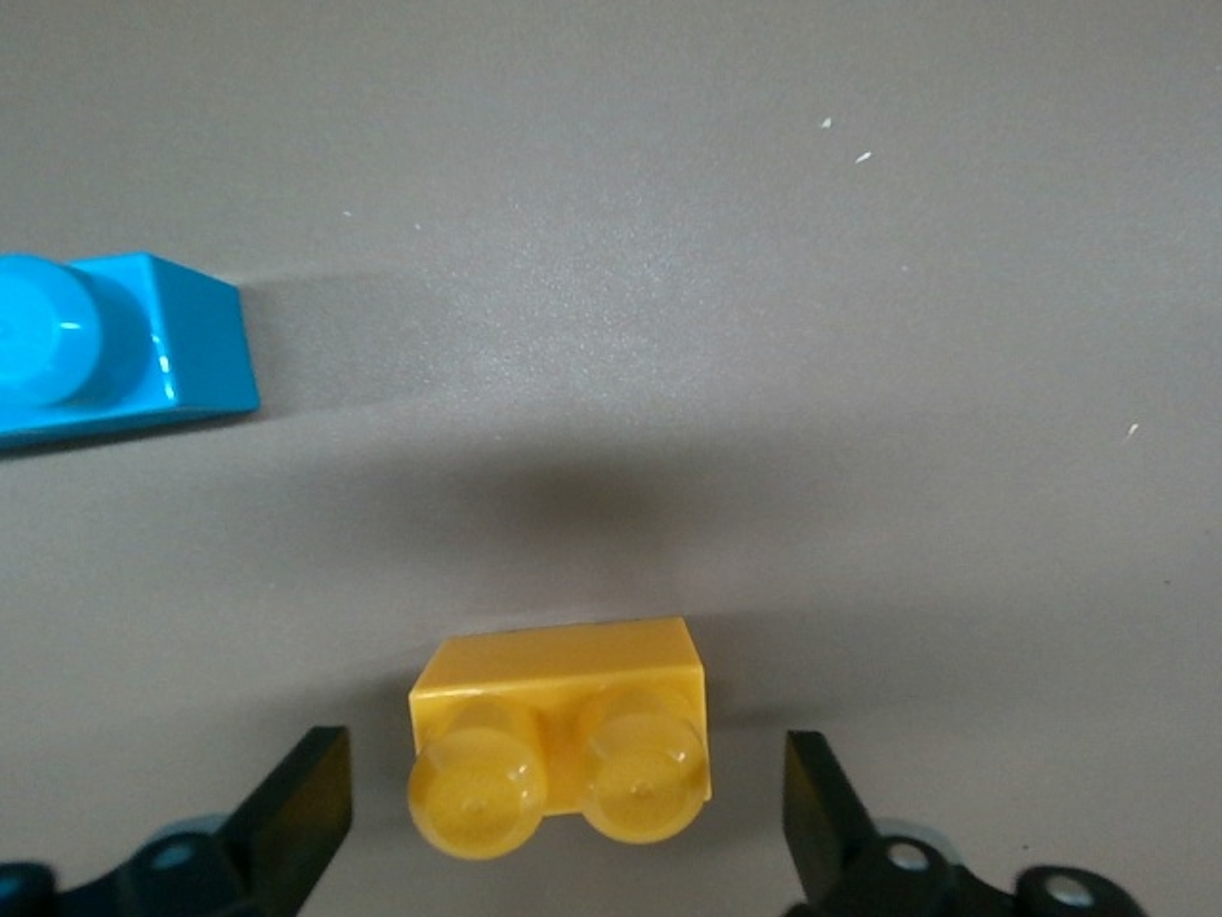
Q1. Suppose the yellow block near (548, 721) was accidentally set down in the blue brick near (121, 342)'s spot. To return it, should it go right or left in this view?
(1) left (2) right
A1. 2

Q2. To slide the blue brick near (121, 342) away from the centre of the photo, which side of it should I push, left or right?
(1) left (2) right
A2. 2

